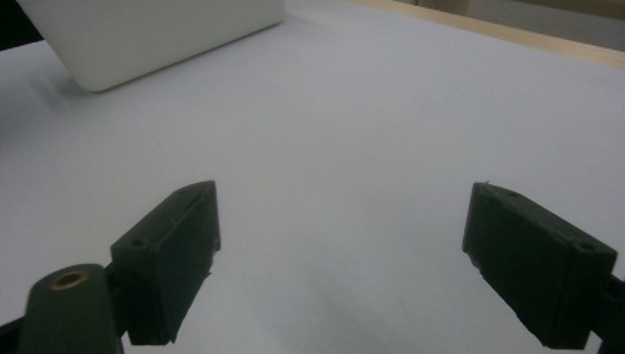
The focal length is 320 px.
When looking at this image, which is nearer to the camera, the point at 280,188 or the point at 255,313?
the point at 255,313

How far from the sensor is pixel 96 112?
0.309 meters

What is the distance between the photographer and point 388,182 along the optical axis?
227 mm

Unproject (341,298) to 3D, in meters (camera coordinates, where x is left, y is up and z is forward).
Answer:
(-0.016, -0.066, 0.172)

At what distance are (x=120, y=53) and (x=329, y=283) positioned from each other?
309 mm

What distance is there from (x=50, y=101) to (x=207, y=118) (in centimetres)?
18.0

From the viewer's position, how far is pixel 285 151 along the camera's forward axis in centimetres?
25.5

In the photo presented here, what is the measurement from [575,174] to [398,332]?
0.565 ft

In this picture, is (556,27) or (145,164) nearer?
(145,164)

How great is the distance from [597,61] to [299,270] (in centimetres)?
38.4

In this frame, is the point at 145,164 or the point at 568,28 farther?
the point at 568,28

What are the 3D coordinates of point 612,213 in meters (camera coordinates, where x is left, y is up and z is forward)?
(-0.187, -0.023, 0.198)

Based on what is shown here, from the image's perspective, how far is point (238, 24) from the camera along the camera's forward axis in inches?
15.23

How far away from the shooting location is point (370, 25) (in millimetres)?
407

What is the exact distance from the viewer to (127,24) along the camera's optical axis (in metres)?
0.313

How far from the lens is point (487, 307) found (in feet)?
0.540

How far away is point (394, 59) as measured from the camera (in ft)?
1.131
